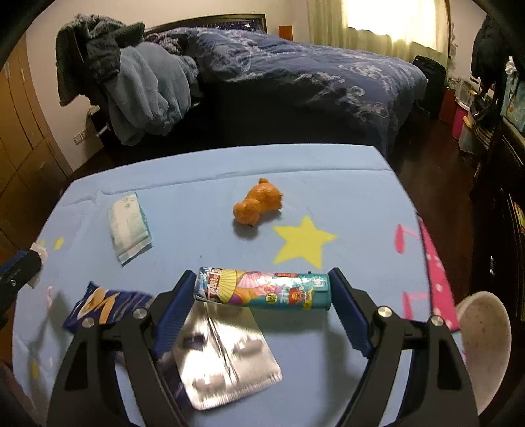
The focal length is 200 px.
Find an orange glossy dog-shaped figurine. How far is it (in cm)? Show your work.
Pixel: (263, 197)
Endpoints: (241, 223), (276, 187)
Apparent size = √((276 − 241)² + (223 − 187)²) = 50 px
True size ≈ 4.1 cm
Distance from the camera = focal length × true size ÷ apparent size = 200 × 4.1 ÷ 50 = 16.4 cm
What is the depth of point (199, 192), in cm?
20.3
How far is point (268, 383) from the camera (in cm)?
9.2
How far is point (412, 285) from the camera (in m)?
0.119
